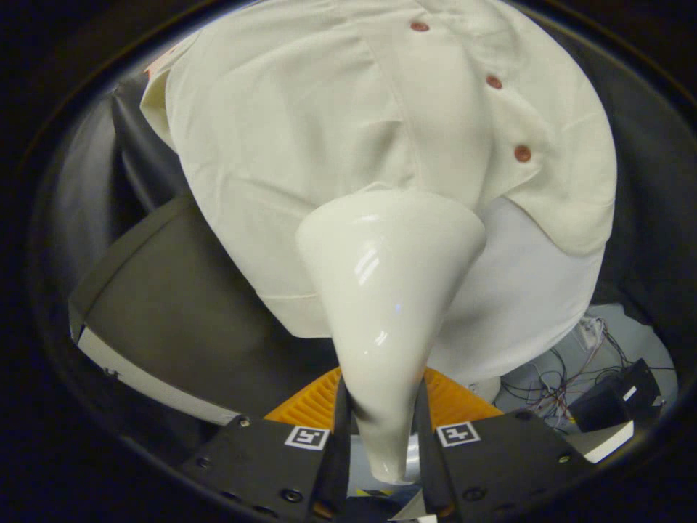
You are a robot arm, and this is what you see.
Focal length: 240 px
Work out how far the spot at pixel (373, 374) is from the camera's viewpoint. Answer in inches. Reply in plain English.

The range from the camera to the spot at pixel (373, 374) is 4.0 in.

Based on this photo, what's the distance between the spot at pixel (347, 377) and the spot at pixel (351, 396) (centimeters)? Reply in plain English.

A string stretched from the spot at pixel (347, 377) to the spot at pixel (351, 396) would measure 1.3 cm.

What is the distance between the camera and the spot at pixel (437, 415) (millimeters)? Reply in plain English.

The spot at pixel (437, 415) sits 74 mm from the camera.

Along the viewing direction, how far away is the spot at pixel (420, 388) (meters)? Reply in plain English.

The distance from the camera to the spot at pixel (420, 388) is 0.100 m.

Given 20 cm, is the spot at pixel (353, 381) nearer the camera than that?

Yes

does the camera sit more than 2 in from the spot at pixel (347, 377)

Yes

